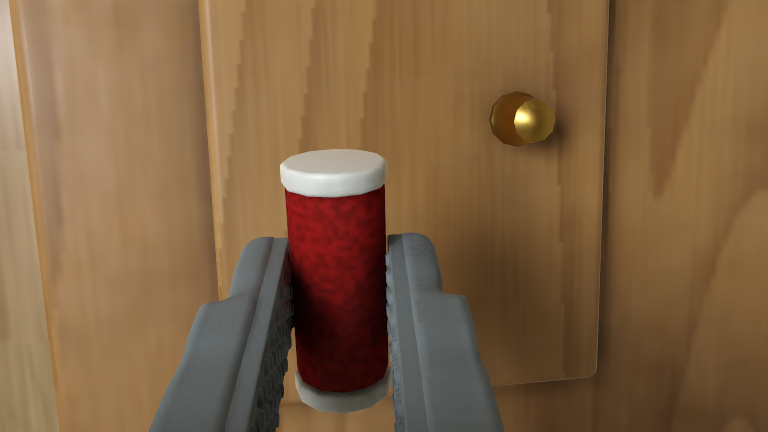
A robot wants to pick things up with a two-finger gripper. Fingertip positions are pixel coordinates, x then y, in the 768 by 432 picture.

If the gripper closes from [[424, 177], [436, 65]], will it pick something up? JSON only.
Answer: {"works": false, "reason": "misses"}

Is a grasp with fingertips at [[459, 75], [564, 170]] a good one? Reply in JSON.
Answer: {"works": true}

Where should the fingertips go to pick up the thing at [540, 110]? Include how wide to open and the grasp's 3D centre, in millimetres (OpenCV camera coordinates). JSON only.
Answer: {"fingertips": [[509, 173], [524, 63]], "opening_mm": 37, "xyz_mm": [45, -33, 235]}

